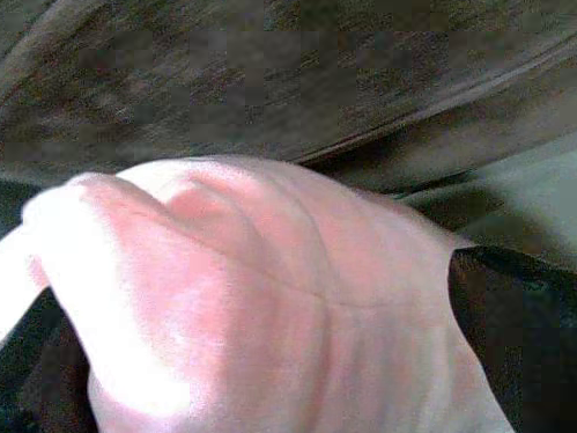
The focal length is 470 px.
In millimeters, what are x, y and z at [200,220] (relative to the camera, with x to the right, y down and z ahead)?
(-14, 1, 76)

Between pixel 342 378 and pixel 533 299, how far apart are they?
0.039 meters

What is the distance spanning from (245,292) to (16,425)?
35 mm

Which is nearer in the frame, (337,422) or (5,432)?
(5,432)

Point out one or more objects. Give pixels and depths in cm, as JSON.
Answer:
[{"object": "pink fabric", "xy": [239, 303], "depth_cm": 6.9}]

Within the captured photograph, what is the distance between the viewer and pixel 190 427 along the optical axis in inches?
2.42

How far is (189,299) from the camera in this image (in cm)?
6.5

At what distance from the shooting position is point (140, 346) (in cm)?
6.2

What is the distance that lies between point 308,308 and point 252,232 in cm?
1.9

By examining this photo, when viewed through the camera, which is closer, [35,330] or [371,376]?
[35,330]

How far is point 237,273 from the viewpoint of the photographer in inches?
2.81

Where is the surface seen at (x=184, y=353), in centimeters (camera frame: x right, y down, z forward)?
(-1.4, 1.9, 6.3)

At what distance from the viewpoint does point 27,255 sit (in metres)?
0.095

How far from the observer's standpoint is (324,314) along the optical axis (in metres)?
0.096

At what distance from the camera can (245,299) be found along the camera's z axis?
0.070 metres

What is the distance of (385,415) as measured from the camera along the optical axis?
10.5cm
